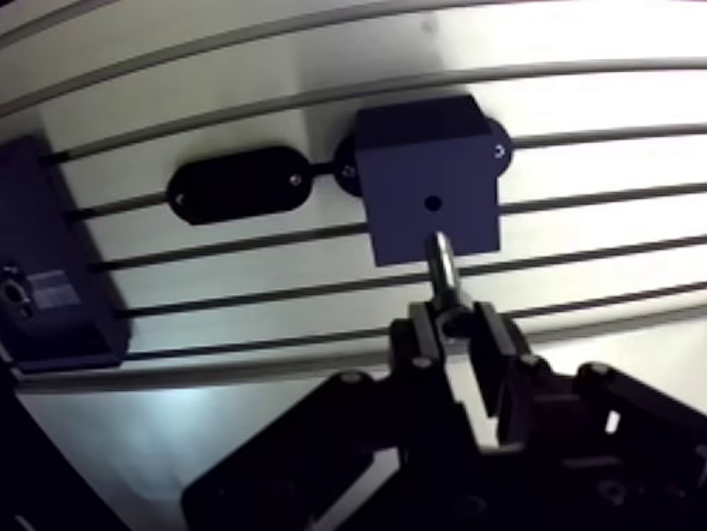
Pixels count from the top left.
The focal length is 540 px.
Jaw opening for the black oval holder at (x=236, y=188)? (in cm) 4.2 cm.
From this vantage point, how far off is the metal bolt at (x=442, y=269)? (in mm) 187 mm.
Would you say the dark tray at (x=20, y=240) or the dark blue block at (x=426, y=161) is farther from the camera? The dark tray.
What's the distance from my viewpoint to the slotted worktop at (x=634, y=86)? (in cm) 31.4 cm.
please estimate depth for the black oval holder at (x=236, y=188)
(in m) 0.354 m.
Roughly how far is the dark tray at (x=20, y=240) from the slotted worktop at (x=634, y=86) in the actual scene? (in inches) 19.0 in.
